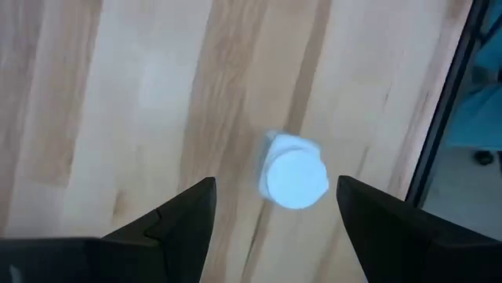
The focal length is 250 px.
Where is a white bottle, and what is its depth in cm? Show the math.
Position in the image: (295, 174)
Edges: (285, 207), (302, 138)
Apparent size = √((302 - 285)² + (207 - 138)²) = 71 px
Real size ≈ 4.7 cm
Distance from the camera = focal length × real size / apparent size = 250 × 4.7 / 71 = 16.5 cm
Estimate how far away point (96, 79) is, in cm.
22.2
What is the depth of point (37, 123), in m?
0.222
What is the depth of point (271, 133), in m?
0.244
